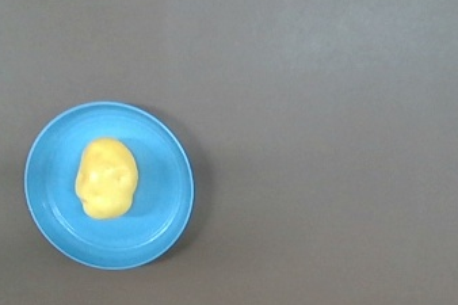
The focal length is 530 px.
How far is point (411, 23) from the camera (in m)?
0.581
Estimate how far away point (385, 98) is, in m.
0.598
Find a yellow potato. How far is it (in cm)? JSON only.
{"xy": [106, 180], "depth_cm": 57.0}
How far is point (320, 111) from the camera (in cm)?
60.3
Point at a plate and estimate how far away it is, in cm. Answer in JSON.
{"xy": [128, 241], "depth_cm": 62.8}
